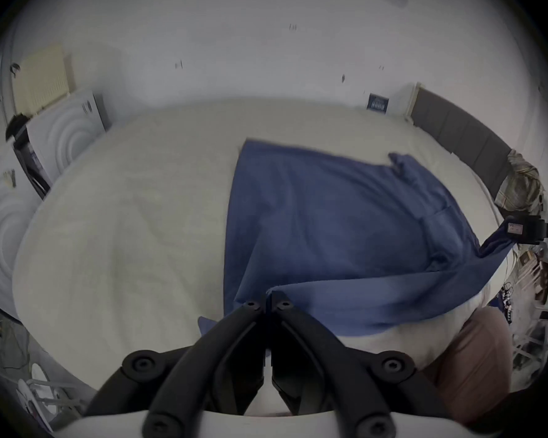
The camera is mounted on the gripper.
[request] depth of the spot at pixel (178, 102)
In inches, please. Tell me briefly.
[reply] That's 32.6 inches.
[request] What's the length of the vector from the spot at pixel (302, 74) to the spot at pixel (350, 153) (inches)? Tell me briefly.
[reply] About 29.5 inches.
[request] Which sits further from the lens, the spot at pixel (152, 143) or the spot at pixel (362, 84)? Tell me briefly.
[reply] That's the spot at pixel (362, 84).
[request] Estimate how far from the lens the spot at pixel (350, 153) is. In inches, please. Tell me briefly.
[reply] About 17.7 inches from the camera.
[request] What's the camera's distance to the spot at pixel (302, 74) (inches)? Tell me briefly.
[reply] It's 31.4 inches away.
[request] Figure out the depth difference between the spot at pixel (307, 69) and the closer spot at pixel (353, 191)
In inches, please. Tell me briefly.
[reply] Close to 17.2 inches.
[request] Between the spot at pixel (152, 143) and the spot at pixel (307, 69), what's the distance (inches)? Tell me briefly.
[reply] Straight line: 36.6 inches.
